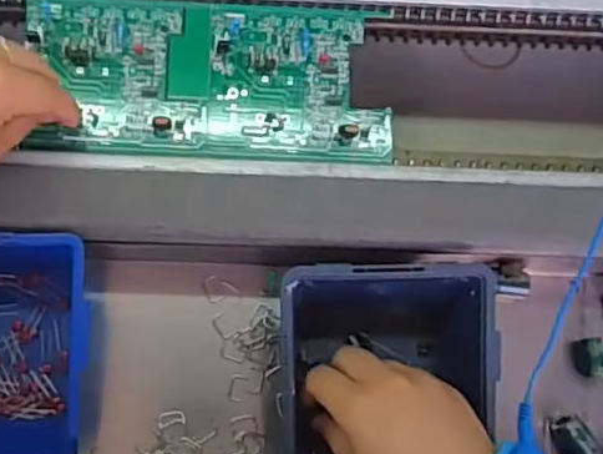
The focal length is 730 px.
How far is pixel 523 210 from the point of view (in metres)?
0.451

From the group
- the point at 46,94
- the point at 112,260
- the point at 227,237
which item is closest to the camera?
the point at 46,94

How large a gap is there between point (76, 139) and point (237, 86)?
0.332ft

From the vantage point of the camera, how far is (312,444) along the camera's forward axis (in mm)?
447

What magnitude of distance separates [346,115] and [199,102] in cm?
8.9

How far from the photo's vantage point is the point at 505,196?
0.452 metres

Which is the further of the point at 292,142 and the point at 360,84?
the point at 360,84

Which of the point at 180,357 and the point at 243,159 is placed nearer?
the point at 243,159

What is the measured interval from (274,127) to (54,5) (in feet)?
0.499

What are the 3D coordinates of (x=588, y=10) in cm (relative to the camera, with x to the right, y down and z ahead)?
(17.6, -13.2, 49.7)

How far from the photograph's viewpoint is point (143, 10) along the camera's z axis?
17.72 inches

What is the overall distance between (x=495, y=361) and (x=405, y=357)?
6.8cm

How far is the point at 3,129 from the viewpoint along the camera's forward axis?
36.3 centimetres

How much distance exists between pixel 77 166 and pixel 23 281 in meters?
0.094

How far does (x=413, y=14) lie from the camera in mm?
481

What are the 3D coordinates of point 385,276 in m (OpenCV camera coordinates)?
(0.046, 0.028, 0.419)

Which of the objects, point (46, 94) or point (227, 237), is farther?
point (227, 237)

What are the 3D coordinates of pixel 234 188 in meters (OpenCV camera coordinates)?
(-0.039, -0.021, 0.422)

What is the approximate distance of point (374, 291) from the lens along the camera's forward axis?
0.448 m

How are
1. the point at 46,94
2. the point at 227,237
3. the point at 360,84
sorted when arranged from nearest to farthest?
the point at 46,94 < the point at 227,237 < the point at 360,84

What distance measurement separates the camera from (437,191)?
1.463 feet

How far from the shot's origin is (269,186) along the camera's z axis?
1.390 ft

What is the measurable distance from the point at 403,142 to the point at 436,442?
0.268 meters
